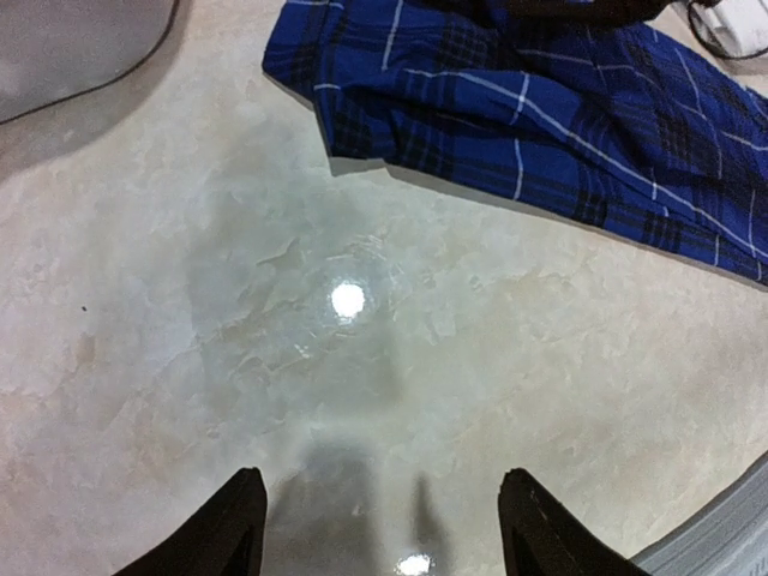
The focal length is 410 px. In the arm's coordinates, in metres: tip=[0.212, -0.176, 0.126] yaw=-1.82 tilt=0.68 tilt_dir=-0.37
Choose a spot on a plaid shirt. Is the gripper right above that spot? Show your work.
Plaid shirt: at (612, 131)
Going straight down, the gripper lands at: (359, 433)
Error right in the picture ≈ 0.179 m
Error up in the picture ≈ 0.197 m
Picture right, in the arm's axes = (cos(yaw), sin(yaw)) = (cos(-1.82), sin(-1.82)) = (-0.247, -0.969)
Picture up, in the arm's axes = (-sin(yaw), cos(yaw)) = (0.969, -0.247)
Move = error right · picture right + error up · picture up = 0.179 · (-0.247, -0.969) + 0.197 · (0.969, -0.247) = (0.147, -0.222) m
Goal = tip + move = (0.212, -0.176) + (0.147, -0.222) = (0.359, -0.398) m
Distance to move = √(0.147² + (-0.222)²) = 0.266 m
Lined up (within 0.02 m)? 0.266 ≥ 0.02, so no
